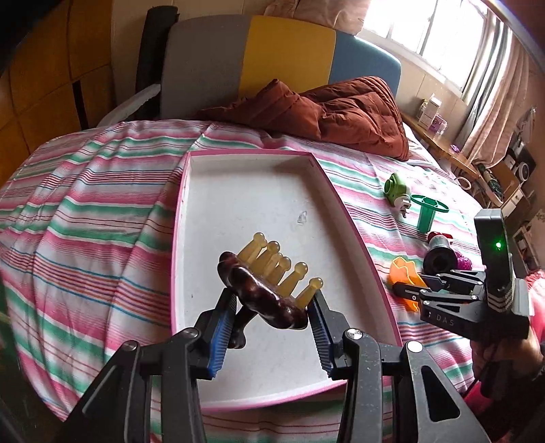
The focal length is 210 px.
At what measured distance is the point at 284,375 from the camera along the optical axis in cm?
14.9

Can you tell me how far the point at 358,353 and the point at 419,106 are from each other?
1.63m

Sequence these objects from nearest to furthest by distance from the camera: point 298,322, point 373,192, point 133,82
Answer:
point 298,322 → point 373,192 → point 133,82

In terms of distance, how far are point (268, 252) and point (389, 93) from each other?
0.71 meters

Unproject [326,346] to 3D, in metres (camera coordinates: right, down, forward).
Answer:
(0.021, 0.041, 0.070)

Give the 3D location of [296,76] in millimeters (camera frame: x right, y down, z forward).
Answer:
(108, -687, 691)

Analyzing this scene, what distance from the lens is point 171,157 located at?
0.974 ft

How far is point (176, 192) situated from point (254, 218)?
0.367 ft

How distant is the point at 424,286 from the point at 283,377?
190 millimetres

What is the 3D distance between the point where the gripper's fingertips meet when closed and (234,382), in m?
0.09

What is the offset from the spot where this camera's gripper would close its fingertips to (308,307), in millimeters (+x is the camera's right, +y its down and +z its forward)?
(19, 0, -31)

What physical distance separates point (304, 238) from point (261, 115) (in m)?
0.27

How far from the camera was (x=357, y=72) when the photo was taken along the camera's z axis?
0.66 m

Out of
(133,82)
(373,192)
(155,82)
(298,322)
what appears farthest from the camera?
(133,82)

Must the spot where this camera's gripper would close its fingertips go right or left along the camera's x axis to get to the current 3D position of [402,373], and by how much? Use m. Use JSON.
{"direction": "right", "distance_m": 0.048}

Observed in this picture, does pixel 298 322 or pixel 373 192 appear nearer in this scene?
pixel 298 322

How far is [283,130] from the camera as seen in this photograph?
37.8 cm

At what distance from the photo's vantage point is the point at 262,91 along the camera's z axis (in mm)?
326

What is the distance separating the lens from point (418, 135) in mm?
797

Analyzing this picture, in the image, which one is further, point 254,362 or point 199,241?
point 199,241

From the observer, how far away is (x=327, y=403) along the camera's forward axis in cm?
13.6

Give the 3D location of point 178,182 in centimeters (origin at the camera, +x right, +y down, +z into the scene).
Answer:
(-12.7, -7.8, 26.3)

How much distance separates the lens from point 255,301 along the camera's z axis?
0.293 ft

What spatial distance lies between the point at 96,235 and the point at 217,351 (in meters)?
0.24

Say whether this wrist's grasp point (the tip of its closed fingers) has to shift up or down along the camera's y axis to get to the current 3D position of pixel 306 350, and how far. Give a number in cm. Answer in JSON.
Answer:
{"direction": "down", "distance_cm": 6.4}

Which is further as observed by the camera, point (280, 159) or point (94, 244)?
point (280, 159)

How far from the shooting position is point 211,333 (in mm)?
73
